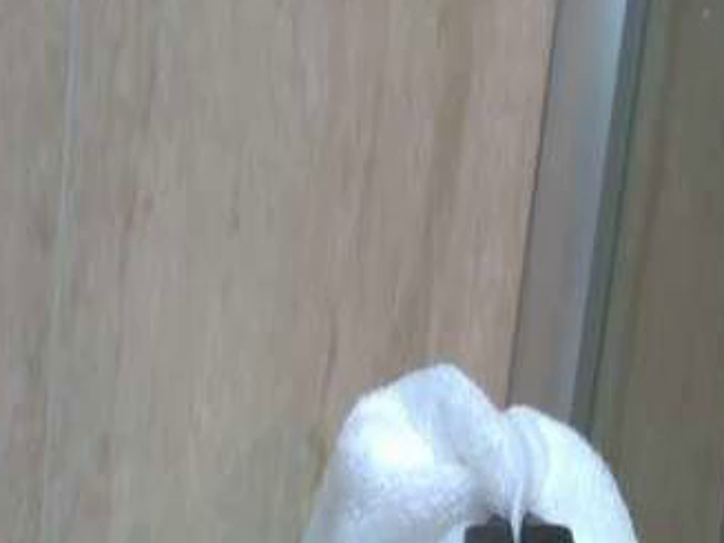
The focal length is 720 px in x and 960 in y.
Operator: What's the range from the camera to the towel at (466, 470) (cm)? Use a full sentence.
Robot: Relative to the camera, the towel at (466, 470) sits at a depth of 19.2 cm.
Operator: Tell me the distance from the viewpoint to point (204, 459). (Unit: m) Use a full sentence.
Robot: From the viewpoint of this photo, point (204, 459) is 0.238 m away.
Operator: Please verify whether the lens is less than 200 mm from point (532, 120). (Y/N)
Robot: N
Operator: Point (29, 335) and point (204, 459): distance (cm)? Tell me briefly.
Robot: distance from point (29, 335) to point (204, 459) is roughly 6.2 cm
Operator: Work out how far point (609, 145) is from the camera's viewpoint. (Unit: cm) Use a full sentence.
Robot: From where the picture was taken, point (609, 145) is about 34.1 cm away.
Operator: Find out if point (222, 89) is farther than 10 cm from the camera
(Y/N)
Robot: Y
